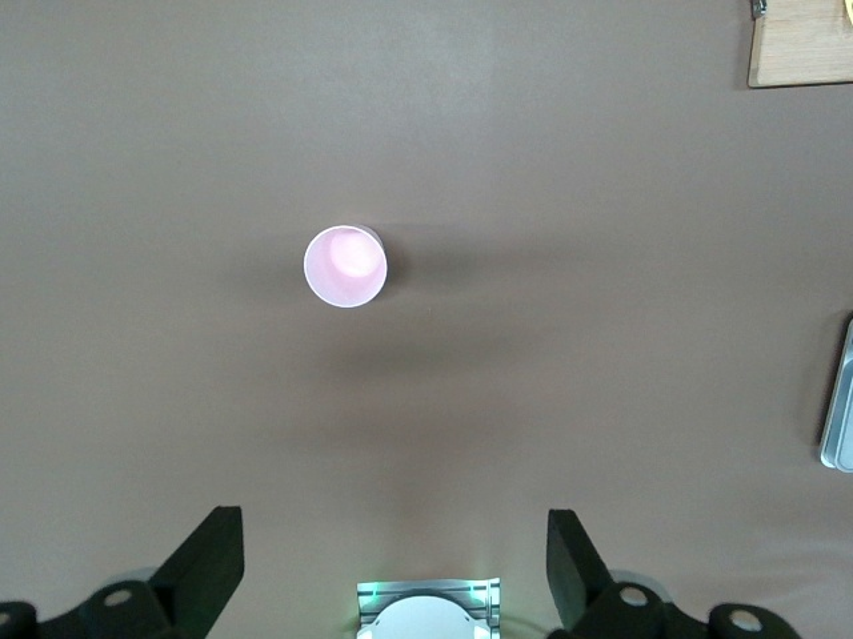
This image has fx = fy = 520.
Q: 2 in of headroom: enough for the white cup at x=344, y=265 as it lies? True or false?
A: False
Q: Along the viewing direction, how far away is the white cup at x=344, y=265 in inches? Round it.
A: Around 21 in
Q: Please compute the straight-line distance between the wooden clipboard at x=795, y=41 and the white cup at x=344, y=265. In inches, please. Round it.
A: Around 19 in
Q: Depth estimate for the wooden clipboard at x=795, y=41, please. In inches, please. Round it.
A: Around 19 in
